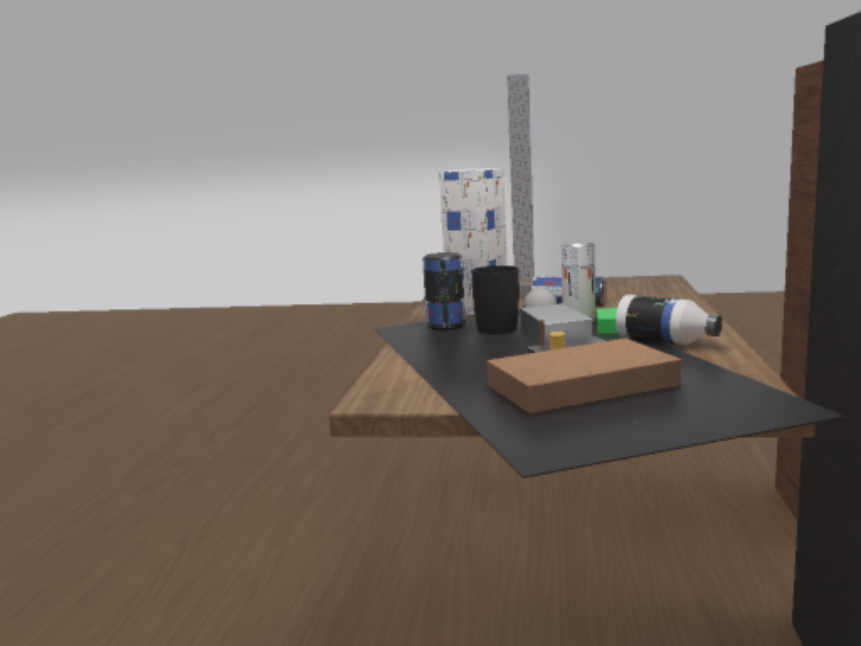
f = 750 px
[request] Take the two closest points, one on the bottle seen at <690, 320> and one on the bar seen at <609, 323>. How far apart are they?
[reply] approx. 0.7 inches
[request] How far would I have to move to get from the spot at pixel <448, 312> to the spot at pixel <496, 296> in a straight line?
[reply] approx. 3.9 inches
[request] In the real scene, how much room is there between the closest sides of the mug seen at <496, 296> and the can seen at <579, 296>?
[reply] approx. 2.9 inches
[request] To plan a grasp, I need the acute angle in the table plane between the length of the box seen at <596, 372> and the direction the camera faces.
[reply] approx. 71 deg
